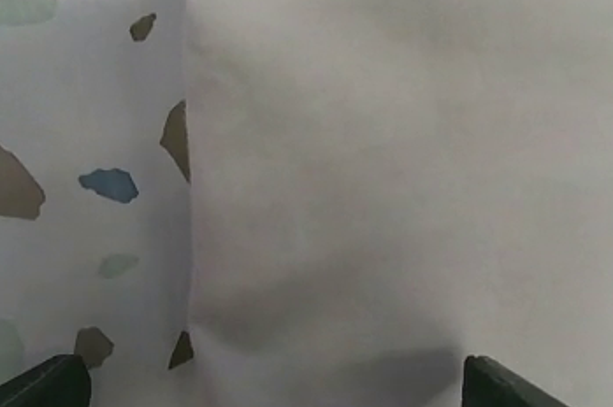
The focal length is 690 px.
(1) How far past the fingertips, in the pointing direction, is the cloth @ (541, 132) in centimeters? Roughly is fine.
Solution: 5 centimetres.
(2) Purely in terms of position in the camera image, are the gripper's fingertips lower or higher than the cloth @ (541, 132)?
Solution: Lower.
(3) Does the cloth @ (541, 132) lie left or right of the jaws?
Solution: Right.
